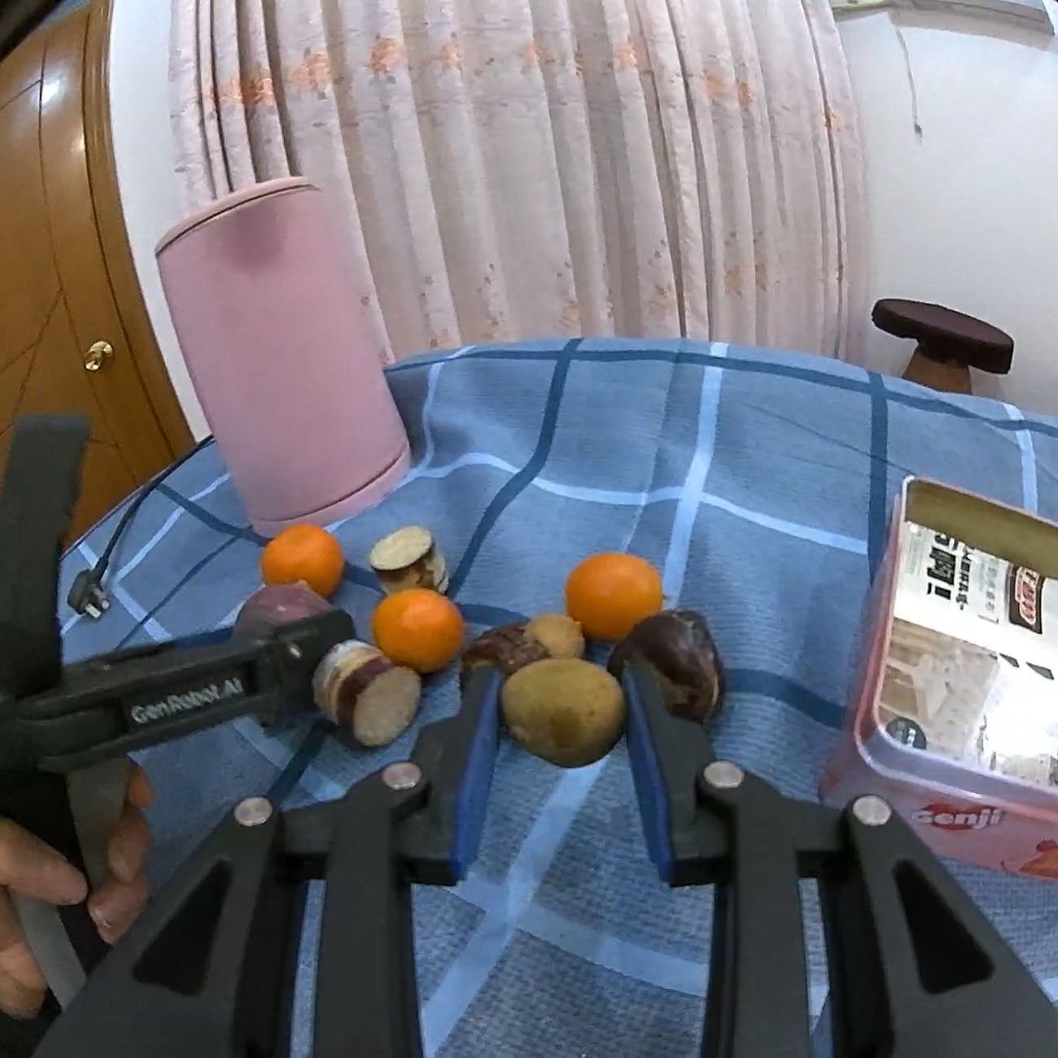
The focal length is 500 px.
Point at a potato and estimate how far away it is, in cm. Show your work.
Position in the image: (561, 706)
Opposite edges: (563, 658), (563, 767)
Apparent size = 767 - 658 = 109 px
Actual size ≈ 2.5 cm
Distance = focal length × actual size / apparent size = 500 × 2.5 / 109 = 11.5 cm
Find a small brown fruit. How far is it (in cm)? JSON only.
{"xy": [675, 640], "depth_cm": 15.7}
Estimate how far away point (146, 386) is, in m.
0.734
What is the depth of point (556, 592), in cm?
22.6
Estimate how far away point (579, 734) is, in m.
0.104
